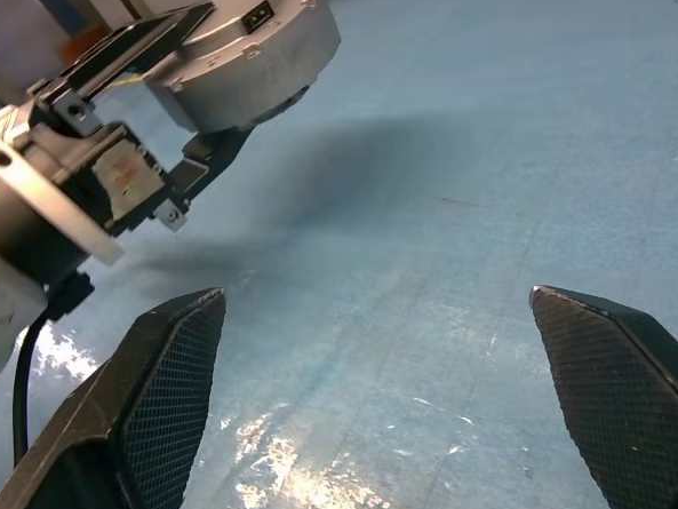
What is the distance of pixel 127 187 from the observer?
169 mm

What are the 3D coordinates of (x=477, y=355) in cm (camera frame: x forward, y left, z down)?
(15.4, -4.7, 3.4)

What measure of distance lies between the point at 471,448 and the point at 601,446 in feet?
0.211

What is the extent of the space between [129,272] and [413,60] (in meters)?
0.238

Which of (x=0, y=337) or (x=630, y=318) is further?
(x=0, y=337)

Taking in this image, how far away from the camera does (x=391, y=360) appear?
16.7 cm

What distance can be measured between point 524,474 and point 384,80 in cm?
26.0

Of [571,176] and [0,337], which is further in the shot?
[571,176]

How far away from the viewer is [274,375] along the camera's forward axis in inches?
7.16

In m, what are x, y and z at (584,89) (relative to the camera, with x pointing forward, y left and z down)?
(0.219, -0.118, -0.079)

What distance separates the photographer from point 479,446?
0.444 feet

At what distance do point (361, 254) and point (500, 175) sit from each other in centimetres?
7.1

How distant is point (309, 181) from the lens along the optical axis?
26.4cm

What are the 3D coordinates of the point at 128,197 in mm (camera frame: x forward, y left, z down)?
(170, 80, -22)

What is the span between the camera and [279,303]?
8.16 inches

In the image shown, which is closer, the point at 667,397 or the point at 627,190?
the point at 667,397

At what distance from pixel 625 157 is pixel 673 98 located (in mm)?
39

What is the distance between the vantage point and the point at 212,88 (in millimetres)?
167

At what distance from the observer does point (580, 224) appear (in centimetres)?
17.1

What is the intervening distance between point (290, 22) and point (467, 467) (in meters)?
0.161

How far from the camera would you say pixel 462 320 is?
165mm

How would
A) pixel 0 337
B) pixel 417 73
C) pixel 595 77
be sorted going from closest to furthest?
pixel 0 337 → pixel 595 77 → pixel 417 73

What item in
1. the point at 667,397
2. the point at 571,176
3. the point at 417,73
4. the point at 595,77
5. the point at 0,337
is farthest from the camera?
the point at 417,73
